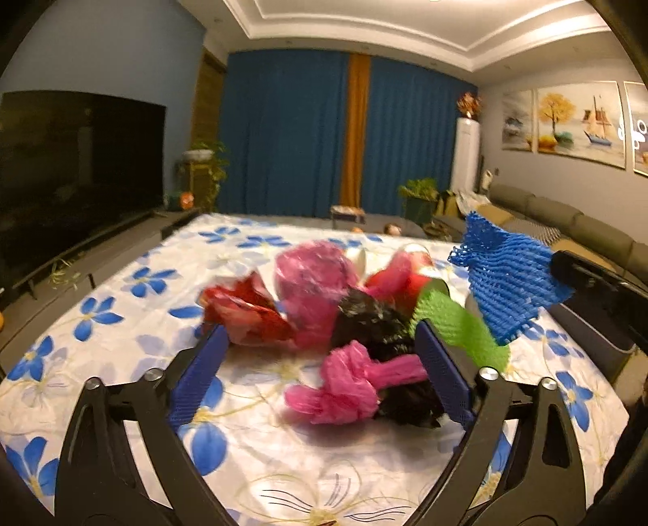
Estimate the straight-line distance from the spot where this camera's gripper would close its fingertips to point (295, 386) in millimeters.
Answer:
86

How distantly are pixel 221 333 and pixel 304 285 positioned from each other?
126 mm

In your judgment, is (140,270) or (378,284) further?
(140,270)

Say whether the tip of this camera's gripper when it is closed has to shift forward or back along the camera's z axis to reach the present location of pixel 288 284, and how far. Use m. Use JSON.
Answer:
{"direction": "forward", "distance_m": 0.082}

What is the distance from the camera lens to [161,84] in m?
1.383

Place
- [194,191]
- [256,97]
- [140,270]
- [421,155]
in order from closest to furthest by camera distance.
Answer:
[140,270]
[194,191]
[256,97]
[421,155]

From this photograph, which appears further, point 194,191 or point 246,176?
point 246,176

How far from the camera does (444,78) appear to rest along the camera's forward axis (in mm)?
2547

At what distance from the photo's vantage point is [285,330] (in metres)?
0.215

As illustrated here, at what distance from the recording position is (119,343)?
193 millimetres

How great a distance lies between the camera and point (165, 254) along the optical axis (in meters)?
0.419

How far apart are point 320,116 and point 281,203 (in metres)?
1.305

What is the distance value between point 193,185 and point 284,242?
6.467ft

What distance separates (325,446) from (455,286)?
0.358 meters

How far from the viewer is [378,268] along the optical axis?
0.447 m

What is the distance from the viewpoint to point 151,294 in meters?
0.292

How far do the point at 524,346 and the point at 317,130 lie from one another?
3.262 meters

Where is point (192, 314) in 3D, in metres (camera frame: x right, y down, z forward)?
(-0.158, 0.070, 0.267)

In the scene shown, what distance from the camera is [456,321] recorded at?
192 millimetres

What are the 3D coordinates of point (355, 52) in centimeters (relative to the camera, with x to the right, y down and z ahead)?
(46.9, -279.9, 247.8)

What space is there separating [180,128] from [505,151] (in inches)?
148.19

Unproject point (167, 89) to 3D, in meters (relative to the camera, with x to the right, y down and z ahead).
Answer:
(-1.377, -1.509, 1.498)

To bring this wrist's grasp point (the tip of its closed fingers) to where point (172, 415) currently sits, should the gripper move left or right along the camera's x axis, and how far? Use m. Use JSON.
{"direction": "left", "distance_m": 0.043}

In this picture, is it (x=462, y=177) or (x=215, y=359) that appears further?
(x=462, y=177)

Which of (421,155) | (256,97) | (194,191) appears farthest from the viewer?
(421,155)

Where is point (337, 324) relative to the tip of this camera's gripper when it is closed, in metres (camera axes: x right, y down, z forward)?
(0.014, 0.019, 0.061)

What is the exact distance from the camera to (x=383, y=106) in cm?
279.6
